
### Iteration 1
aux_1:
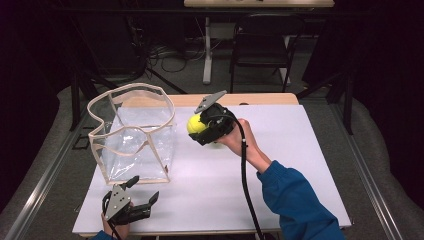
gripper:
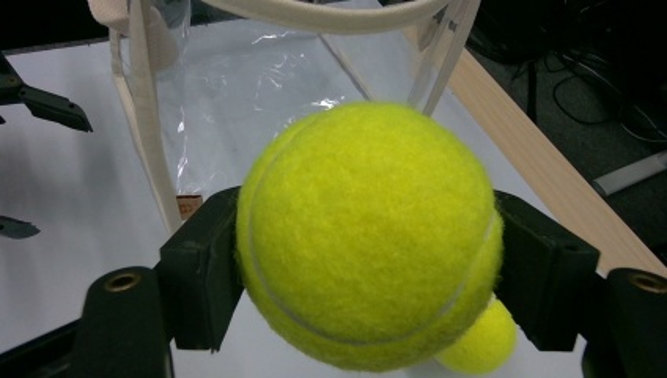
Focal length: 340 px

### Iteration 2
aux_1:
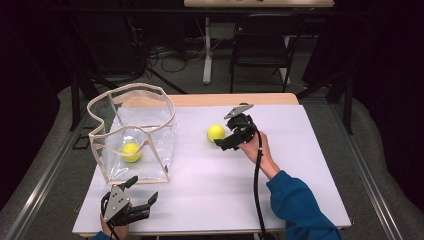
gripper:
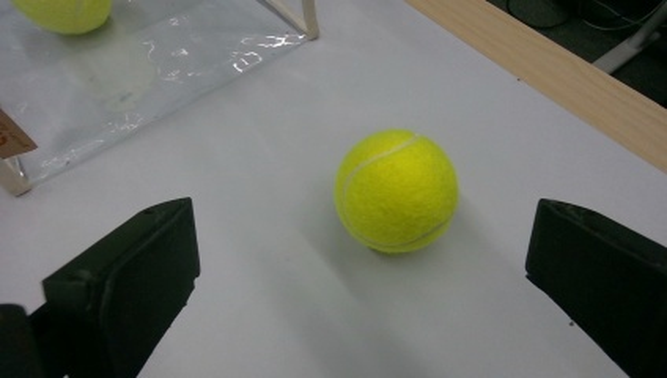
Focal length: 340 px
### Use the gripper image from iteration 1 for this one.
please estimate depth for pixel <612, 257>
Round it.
approx. 36 cm

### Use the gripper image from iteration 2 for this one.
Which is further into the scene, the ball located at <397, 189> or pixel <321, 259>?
pixel <321, 259>

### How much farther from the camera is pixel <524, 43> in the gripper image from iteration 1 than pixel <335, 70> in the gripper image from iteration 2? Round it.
118 cm

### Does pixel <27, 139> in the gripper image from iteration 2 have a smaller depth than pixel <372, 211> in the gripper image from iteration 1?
no

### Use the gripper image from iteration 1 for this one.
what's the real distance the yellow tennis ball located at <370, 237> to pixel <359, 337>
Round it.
approx. 2 cm

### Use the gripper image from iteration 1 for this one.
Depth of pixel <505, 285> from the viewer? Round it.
approx. 8 cm

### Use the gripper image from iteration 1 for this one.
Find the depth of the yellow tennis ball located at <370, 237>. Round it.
approx. 7 cm

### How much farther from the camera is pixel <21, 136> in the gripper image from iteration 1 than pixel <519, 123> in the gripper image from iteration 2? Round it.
6 cm

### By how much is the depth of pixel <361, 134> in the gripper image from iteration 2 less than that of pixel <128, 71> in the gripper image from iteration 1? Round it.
11 cm

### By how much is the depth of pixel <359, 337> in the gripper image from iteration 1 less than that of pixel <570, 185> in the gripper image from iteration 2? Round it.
16 cm

